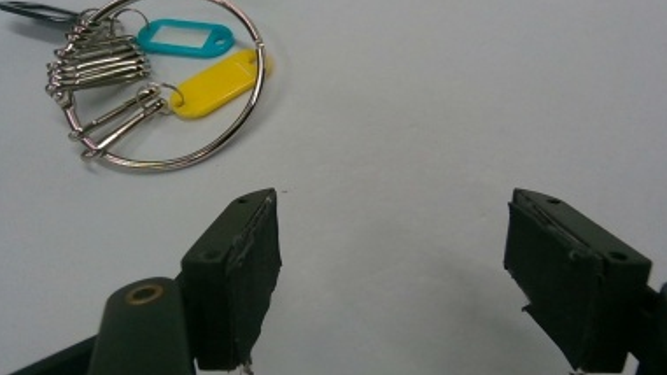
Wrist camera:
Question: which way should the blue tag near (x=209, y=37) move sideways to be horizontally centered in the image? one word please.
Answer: right

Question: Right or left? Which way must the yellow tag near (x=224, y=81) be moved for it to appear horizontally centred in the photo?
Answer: right

